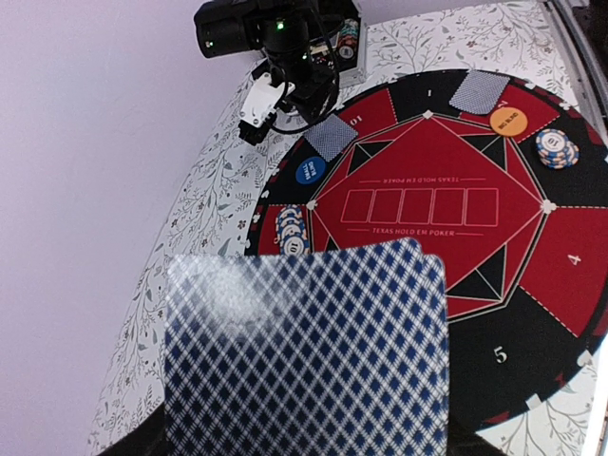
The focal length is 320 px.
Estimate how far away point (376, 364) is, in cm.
6.0
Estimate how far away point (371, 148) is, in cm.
42.4
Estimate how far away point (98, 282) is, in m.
0.513
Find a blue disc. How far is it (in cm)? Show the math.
Position in the image: (311, 170)
Opposite edges: (296, 177), (324, 163)
Size in pixels = sqrt((324 - 296)^2 + (177 - 163)^2) = 31 px
Real size: about 4.6 cm
Depth = focal length * real size / size in pixels = 320 * 4.6 / 31 = 47.5 cm
